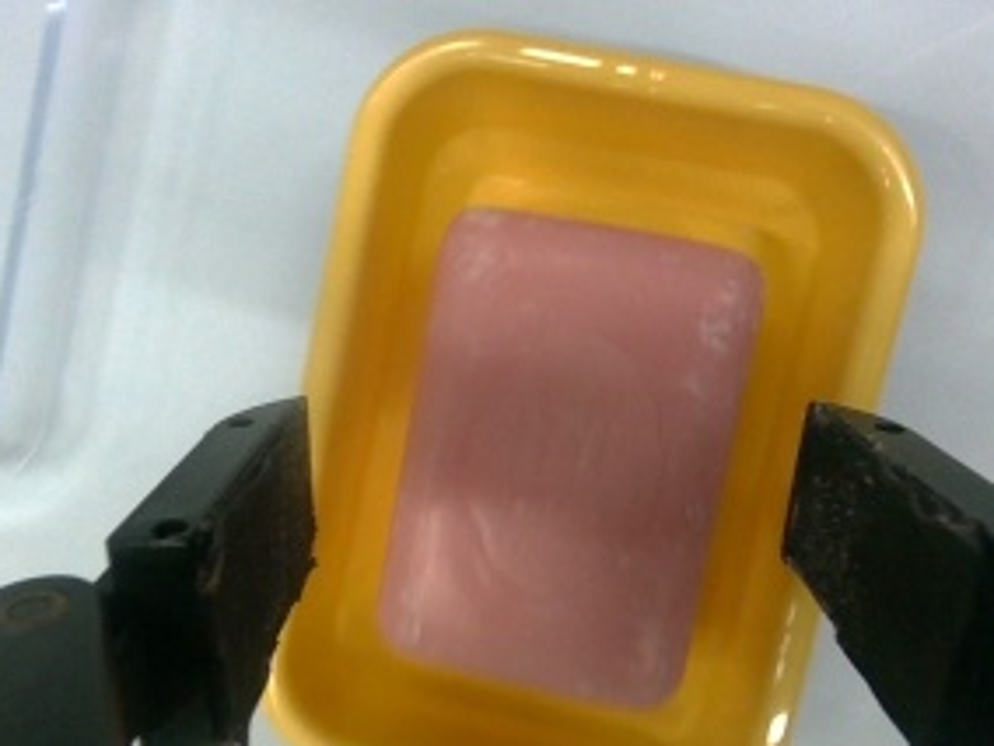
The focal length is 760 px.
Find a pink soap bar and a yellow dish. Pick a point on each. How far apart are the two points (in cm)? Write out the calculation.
Pink soap bar: at (575, 457), depth ≈ 11.9 cm
Yellow dish: at (610, 89), depth ≈ 12.0 cm
Gap across the image ≈ 5.8 cm
Depth gap = 12.0 - 11.9 = 0.1 cm
Distance = √(gap across the image² + depth gap²) = √(5.8² + 0.1²) = 5.8 cm
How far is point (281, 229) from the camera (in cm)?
16.4
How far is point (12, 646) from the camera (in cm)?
6.1
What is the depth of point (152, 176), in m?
0.166
